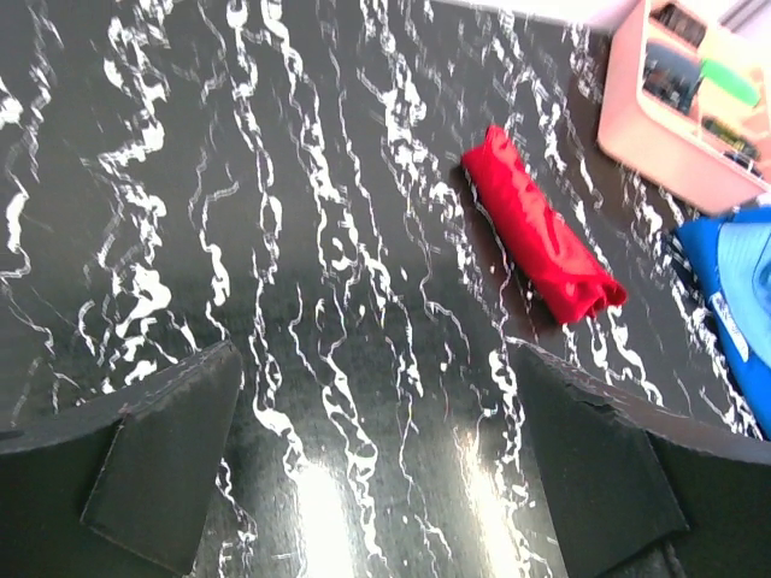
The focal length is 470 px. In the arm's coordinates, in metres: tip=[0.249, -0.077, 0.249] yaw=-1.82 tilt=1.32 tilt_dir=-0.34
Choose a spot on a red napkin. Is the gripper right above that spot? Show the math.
Red napkin: at (569, 277)
Going straight down, the gripper lands at: (277, 444)
Error right in the picture ≈ 0.260 m
Error up in the picture ≈ 0.164 m
Picture right, in the arm's axes = (cos(yaw), sin(yaw)) = (cos(-1.82), sin(-1.82)) = (-0.247, -0.969)
Picture up, in the arm's axes = (-sin(yaw), cos(yaw)) = (0.969, -0.247)
Move = error right × picture right + error up × picture up = 0.260 × (-0.247, -0.969) + 0.164 × (0.969, -0.247) = (0.095, -0.292) m
Goal = tip + move = (0.249, -0.077) + (0.095, -0.292) = (0.344, -0.369) m
Length of the move = √(0.095² + (-0.292)²) = 0.307 m
Lined up (within 0.02 m)? 0.307 ≥ 0.02, so no
